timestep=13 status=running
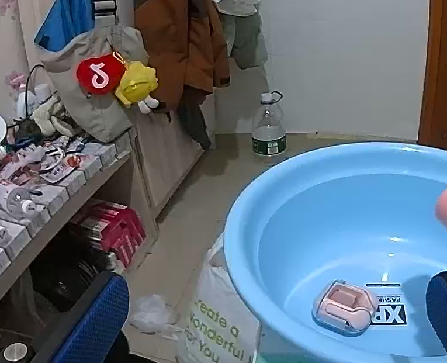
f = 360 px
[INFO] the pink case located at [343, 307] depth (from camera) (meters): 0.249
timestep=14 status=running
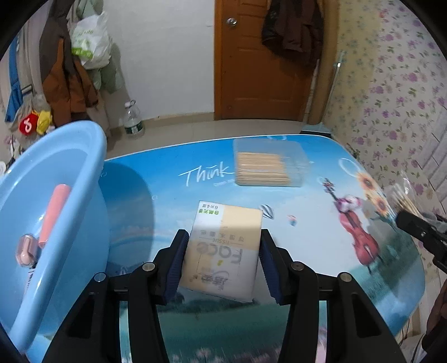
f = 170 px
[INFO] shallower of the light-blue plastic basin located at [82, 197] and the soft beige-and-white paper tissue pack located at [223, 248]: light-blue plastic basin
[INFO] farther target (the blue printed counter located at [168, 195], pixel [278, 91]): pixel [278, 91]
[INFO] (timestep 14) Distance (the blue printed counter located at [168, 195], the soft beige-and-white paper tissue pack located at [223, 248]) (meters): 0.112
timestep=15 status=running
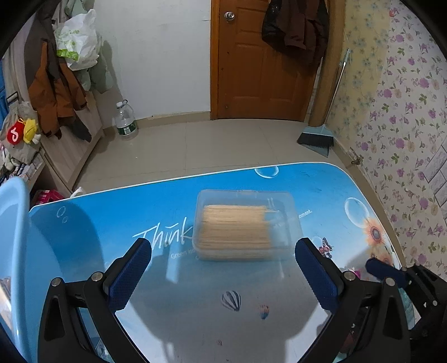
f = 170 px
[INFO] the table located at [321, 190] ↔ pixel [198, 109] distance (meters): 1.339
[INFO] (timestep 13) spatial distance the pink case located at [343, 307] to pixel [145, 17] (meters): 0.900
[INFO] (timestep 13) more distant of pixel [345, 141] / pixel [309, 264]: pixel [345, 141]
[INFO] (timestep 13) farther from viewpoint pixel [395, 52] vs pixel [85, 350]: pixel [395, 52]
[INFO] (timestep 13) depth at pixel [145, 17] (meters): 0.899
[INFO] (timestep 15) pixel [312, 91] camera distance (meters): 1.217
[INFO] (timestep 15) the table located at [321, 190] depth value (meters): 0.204
